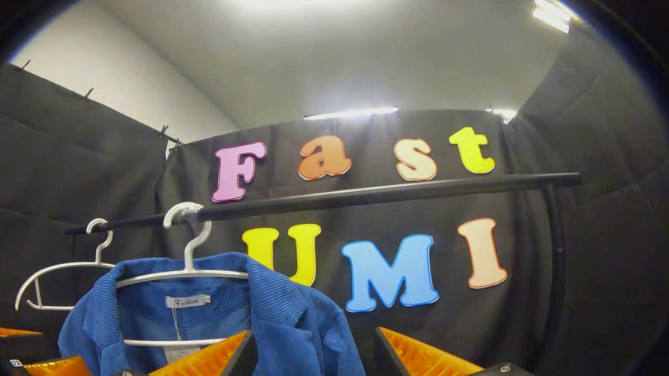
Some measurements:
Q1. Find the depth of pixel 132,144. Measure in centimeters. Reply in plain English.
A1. Pixel 132,144 is at a depth of 89.0 centimeters.

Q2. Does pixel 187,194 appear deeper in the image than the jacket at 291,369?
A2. yes

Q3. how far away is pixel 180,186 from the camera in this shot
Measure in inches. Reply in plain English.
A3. The distance from the camera to pixel 180,186 is 39.5 inches.

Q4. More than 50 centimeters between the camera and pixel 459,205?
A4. yes

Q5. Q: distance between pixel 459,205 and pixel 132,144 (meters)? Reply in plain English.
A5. A string stretched from pixel 459,205 to pixel 132,144 would measure 1.526 meters.

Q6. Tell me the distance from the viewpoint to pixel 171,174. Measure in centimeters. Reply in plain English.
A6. Pixel 171,174 sits 104.3 centimeters from the camera.

